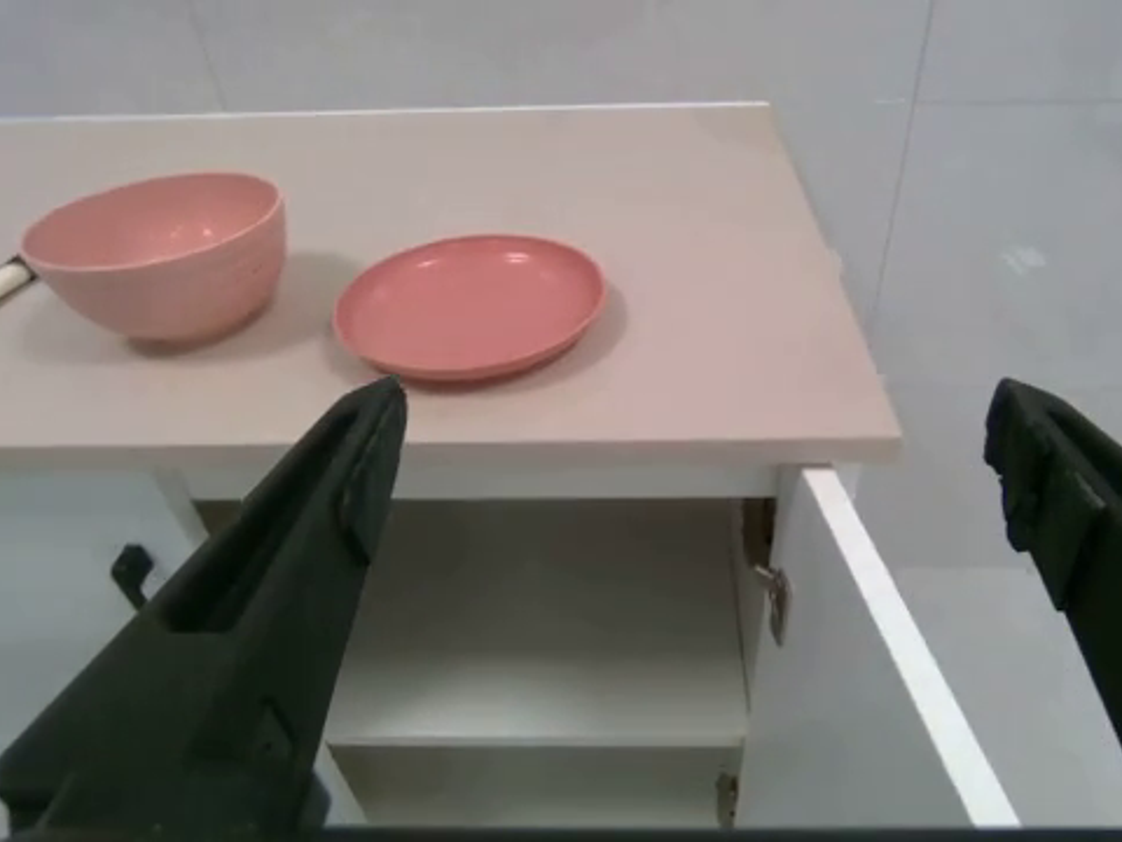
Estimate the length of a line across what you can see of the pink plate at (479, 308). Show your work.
Physical size ≈ 16.5 cm
Edges: (335, 308), (599, 308)
Size in the image = 599 - 335 = 264 px
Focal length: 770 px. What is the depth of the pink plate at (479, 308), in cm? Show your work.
Distance from the camera = focal length · physical size / size in the image = 770 · 16.5 / 264 = 48.1 cm
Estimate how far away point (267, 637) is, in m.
0.076
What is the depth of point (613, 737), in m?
0.661
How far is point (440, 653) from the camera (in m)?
0.716
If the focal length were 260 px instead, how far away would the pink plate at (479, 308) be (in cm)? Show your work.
Distance from the camera = focal length · physical size / size in the image = 260 · 16.5 / 264 = 16.2 cm
